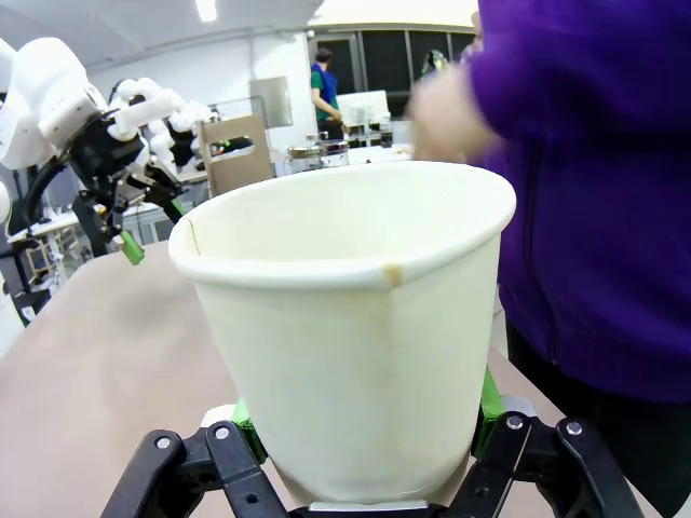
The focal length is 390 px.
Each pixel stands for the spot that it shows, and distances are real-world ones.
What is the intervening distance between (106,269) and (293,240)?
27.95 inches

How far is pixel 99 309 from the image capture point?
514 millimetres

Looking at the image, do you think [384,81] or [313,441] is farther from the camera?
[384,81]

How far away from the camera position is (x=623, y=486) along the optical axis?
64 mm

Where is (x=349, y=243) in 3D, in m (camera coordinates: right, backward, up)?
(0.001, -0.138, 0.009)

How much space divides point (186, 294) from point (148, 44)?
580.6 centimetres

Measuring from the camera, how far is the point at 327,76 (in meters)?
3.914

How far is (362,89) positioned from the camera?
5947 mm

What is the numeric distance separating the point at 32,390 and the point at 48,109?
0.324 m

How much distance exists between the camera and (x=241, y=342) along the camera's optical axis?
3.04 inches

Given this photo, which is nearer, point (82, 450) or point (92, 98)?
point (82, 450)

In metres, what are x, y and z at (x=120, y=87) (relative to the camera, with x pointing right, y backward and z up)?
(-1.187, -1.681, 0.948)

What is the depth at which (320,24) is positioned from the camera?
17.338 feet

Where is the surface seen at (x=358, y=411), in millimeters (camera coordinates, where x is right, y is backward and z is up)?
(3, -78, -30)

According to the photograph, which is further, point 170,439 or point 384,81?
point 384,81

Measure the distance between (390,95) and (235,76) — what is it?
99.42 inches

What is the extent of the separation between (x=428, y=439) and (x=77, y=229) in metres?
2.441

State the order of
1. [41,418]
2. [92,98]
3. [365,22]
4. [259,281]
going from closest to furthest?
[259,281]
[41,418]
[92,98]
[365,22]

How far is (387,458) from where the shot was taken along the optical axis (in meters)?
0.085

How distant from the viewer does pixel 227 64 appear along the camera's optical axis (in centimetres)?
532.6

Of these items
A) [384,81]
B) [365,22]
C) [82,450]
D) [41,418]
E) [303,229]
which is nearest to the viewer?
[303,229]

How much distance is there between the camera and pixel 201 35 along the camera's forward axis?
193.35 inches

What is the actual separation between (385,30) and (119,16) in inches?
166.80
